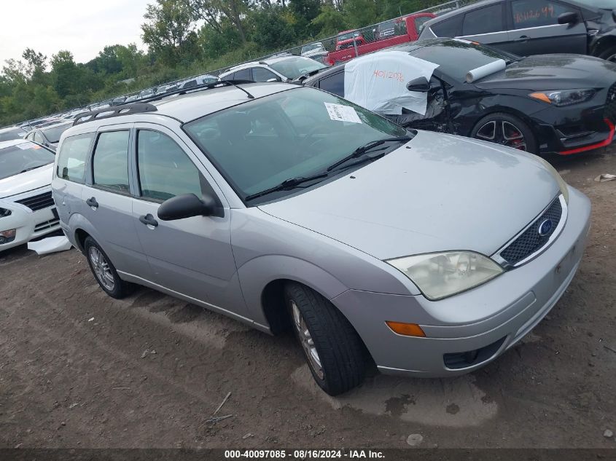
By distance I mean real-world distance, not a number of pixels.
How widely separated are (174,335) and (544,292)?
114 inches

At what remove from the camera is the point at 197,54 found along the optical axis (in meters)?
60.1

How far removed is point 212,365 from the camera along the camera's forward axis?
378 cm

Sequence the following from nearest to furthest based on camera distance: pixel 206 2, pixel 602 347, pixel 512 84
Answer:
pixel 602 347 < pixel 512 84 < pixel 206 2

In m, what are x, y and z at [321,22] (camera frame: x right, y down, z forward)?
(1.20, -18.06, 46.00)

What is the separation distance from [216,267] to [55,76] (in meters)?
74.3

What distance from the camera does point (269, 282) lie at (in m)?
3.03

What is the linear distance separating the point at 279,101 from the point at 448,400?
2.44 meters

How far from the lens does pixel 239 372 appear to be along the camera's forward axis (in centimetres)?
361

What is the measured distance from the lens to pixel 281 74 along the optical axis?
43.0 feet

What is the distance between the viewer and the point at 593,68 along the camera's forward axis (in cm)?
555

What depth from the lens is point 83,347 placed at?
457 centimetres

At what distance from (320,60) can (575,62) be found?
14750mm

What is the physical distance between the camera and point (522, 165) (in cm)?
330

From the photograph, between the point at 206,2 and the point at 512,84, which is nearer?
the point at 512,84

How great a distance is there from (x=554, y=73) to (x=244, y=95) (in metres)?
3.45

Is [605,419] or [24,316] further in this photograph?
[24,316]

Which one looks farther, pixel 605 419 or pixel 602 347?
pixel 602 347

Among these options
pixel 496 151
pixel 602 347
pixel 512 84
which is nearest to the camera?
pixel 602 347

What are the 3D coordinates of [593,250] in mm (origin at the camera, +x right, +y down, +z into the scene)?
(2139, 153, 3971)

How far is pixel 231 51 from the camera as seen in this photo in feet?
172

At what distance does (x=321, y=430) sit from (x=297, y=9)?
2151 inches

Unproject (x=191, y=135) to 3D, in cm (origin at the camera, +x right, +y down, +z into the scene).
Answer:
(-78, -64, 354)
